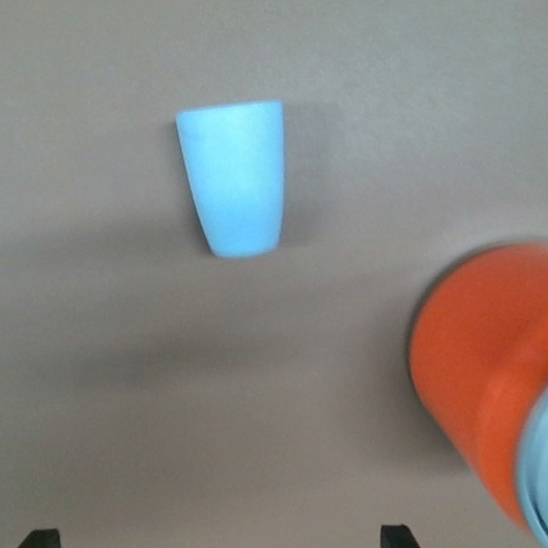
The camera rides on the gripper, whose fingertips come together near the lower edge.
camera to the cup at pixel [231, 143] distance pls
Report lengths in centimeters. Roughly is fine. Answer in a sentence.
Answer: The distance from the camera to the cup at pixel [231, 143] is 37 cm.
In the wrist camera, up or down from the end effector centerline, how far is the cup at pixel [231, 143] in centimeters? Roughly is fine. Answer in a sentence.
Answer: The vertical component of the cup at pixel [231, 143]'s offset from the gripper axis, in the wrist image, is 17 cm up.
